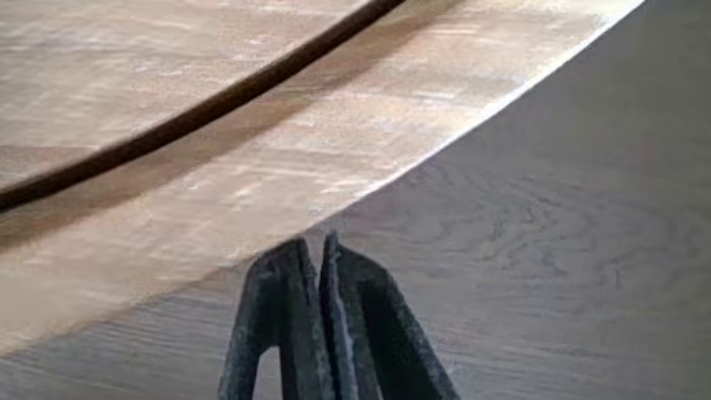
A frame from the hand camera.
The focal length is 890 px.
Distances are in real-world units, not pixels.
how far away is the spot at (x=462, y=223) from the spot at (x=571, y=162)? approximately 99 mm
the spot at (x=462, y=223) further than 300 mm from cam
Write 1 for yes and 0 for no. 1
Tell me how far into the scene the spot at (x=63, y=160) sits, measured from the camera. approximately 99 mm
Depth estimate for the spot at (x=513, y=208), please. approximately 754 mm
